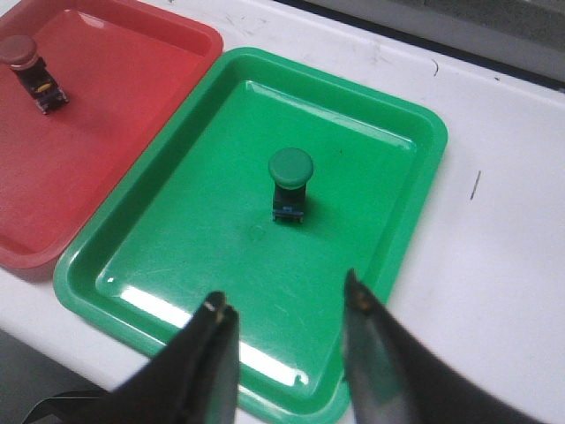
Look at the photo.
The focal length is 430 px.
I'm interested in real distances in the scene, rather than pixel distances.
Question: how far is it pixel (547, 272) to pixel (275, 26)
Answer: 41.2 cm.

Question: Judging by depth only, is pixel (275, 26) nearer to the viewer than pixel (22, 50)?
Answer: Nope.

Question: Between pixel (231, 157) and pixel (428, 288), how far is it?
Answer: 22.9 cm.

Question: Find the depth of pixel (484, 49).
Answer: 51.7 cm.

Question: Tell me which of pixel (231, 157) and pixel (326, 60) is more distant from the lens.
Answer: Pixel (326, 60).

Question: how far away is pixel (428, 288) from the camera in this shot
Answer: 38.8 cm.

